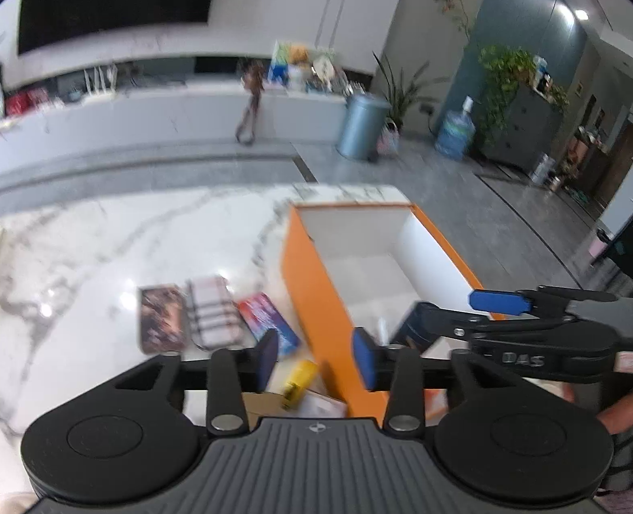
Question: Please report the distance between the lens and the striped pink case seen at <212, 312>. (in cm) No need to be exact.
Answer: 35

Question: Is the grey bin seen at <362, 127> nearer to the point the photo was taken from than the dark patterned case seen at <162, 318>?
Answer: No

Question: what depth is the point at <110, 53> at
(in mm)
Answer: 1093

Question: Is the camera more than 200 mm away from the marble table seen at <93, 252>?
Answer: Yes

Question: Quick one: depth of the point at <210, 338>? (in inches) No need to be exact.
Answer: 13

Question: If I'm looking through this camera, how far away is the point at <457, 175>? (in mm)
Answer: 2081

